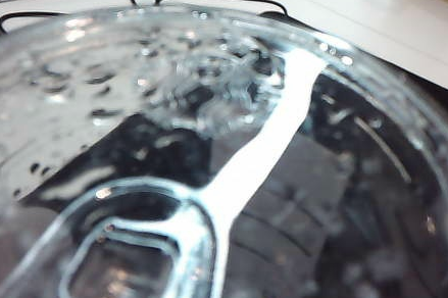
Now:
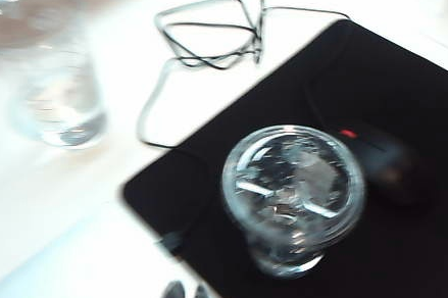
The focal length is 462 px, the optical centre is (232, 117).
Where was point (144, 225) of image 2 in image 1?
out of view
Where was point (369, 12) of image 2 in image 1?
[304, 4]
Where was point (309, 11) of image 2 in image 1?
out of view
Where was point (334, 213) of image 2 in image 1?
out of view
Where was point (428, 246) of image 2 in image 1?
out of view
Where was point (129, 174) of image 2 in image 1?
out of view
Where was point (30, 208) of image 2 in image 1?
out of view
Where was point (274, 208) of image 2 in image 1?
out of view
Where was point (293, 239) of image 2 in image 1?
out of view
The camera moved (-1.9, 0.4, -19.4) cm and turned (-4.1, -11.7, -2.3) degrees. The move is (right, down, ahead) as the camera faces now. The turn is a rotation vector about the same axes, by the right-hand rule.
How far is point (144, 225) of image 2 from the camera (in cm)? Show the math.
Match in image 1: out of view, so can't triangulate
Depth ≈ 40.7 cm
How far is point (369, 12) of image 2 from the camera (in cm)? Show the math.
Match in image 1: (304, 4)
Lens distortion: small
Corrected for the turn = (304, 4) rotated by (4.1, 11.7, 2.3) degrees = (414, -34)
Disparity in y = -34 - 12 = -46 px
Pixels from centre = -34 - 117 = -151 px
Depth = (focal length * move down - pixels from centre * move ahead) / disparity = (462 * 0.4 - (-151) * (-19.4)) / (-46) = (184.8 - 2929.4) / (-46) = -2744.6 / (-46) = 59.7 cm
